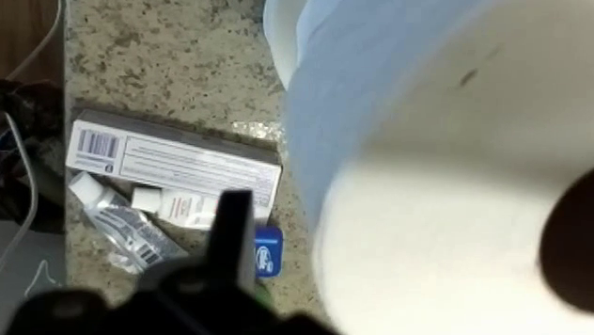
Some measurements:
Of the pair the top roll near (545, 80) and point (242, 16), the one farther out is point (242, 16).
Checking point (46, 73) against point (280, 67), the farther from the camera turns out to be point (46, 73).
From the camera's viewpoint, the closer of point (453, 317) and point (243, 58) is point (453, 317).
Point (471, 230) has a depth from the camera of 15.4 cm.
